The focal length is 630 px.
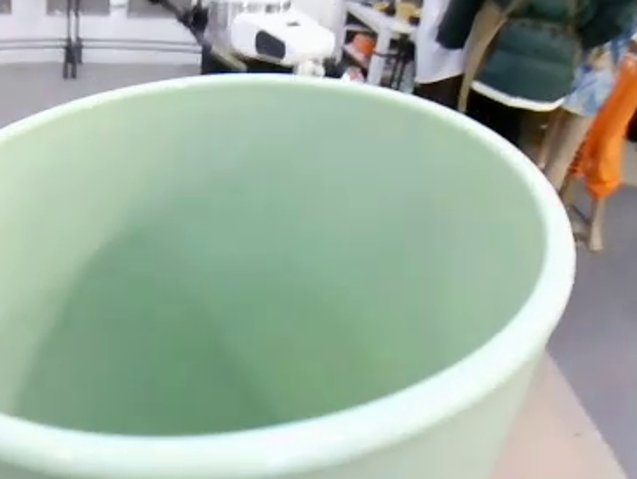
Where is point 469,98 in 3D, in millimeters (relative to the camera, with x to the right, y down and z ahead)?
(480, -452, 1952)

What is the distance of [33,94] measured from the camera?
3.26 m

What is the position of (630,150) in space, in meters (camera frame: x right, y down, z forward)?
(2.446, -0.750, 4.544)

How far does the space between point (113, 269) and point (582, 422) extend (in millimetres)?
2039

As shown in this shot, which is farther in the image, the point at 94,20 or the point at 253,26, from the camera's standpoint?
the point at 94,20

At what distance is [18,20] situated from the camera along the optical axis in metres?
3.52

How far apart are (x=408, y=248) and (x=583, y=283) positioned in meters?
2.76

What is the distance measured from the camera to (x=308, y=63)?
1.787ft

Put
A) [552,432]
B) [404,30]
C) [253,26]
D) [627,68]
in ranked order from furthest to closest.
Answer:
1. [404,30]
2. [627,68]
3. [552,432]
4. [253,26]

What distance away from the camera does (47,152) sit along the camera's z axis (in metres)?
0.10

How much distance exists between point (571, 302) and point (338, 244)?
256.8 cm

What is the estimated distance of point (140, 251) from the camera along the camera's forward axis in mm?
119

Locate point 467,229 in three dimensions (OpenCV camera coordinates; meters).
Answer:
(0.023, -0.002, 0.098)

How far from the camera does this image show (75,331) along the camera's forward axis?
11.4 centimetres

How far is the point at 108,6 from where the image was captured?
3667mm

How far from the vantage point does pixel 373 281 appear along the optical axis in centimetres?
11.9

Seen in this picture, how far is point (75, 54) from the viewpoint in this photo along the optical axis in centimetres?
364.8

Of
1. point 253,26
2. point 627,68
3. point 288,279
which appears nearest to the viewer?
point 288,279

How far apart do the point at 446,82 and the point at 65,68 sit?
248.3cm

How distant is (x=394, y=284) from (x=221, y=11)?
1.543ft

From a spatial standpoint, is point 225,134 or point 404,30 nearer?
point 225,134

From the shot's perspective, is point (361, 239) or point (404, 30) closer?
point (361, 239)

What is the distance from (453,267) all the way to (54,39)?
412.9 cm
